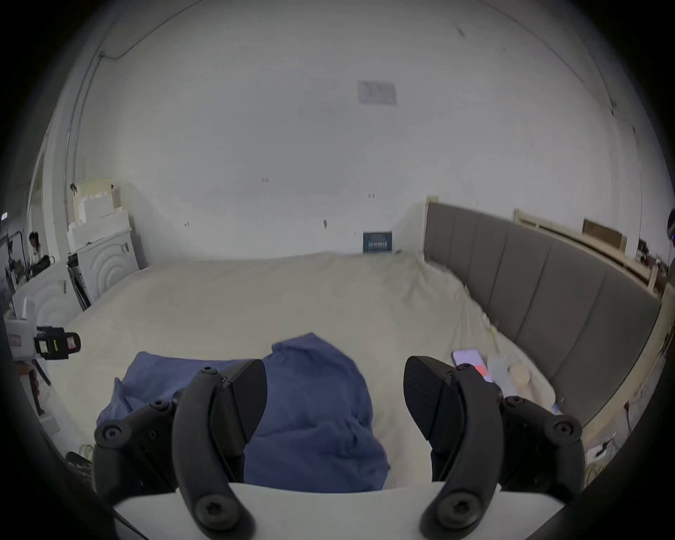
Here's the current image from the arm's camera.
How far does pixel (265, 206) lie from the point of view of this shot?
Roughly 110.5cm.
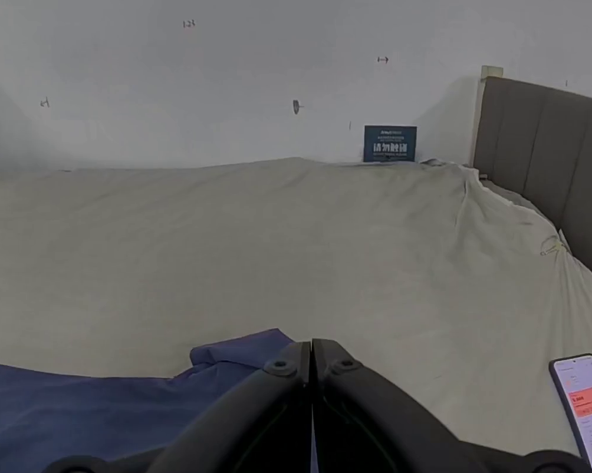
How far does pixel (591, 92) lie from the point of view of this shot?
Roughly 87.4cm.
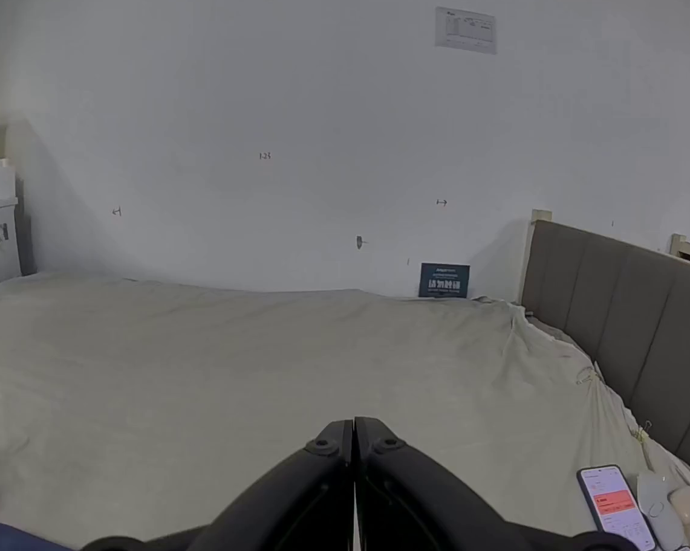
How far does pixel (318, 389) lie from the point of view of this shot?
Roughly 60.5cm.
